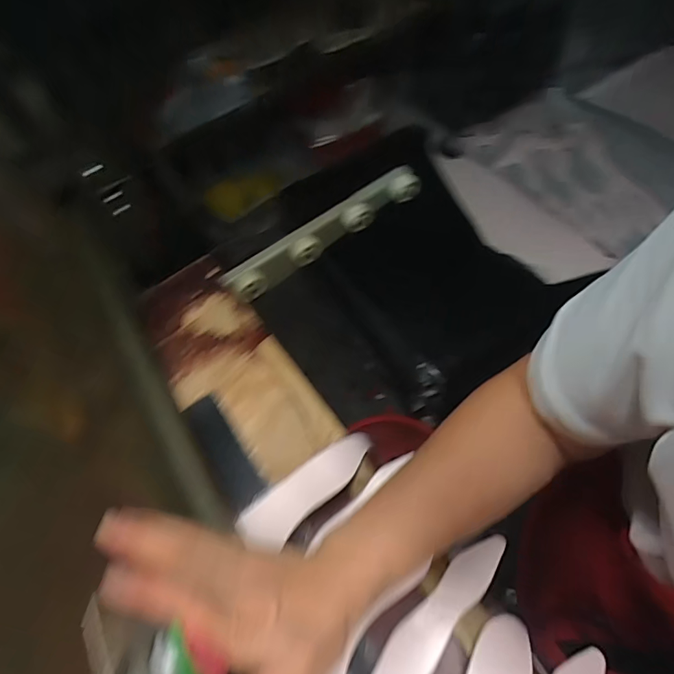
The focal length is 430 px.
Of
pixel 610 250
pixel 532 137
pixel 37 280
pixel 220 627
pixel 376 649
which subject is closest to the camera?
pixel 220 627

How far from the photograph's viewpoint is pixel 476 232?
3.794 ft

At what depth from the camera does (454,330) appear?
115.5cm

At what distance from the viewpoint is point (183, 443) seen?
473 mm

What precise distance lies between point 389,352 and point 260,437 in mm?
803

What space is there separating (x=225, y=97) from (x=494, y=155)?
863 millimetres

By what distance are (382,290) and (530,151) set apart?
26.43 inches

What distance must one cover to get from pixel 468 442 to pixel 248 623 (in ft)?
0.603

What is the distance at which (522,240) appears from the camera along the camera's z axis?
3.664 ft

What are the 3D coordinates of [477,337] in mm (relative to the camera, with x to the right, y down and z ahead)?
(372, 1, 1135)

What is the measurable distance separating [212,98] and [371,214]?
32.81 inches

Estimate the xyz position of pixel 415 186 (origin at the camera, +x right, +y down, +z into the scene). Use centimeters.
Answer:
(13.5, -25.9, 73.5)

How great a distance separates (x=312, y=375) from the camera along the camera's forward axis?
1.588 m

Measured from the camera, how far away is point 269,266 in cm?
69.4

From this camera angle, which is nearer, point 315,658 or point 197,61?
point 315,658

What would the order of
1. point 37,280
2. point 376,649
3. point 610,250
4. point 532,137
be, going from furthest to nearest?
point 532,137 → point 610,250 → point 37,280 → point 376,649

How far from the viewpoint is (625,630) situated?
42.8cm

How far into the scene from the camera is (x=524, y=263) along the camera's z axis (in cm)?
107.7

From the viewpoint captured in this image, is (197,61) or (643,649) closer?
(643,649)

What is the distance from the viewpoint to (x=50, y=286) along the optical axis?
18.58 inches

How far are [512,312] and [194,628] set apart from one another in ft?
3.381

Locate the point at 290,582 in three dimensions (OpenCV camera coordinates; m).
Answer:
(-0.029, 0.151, 0.262)

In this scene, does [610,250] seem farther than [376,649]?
Yes
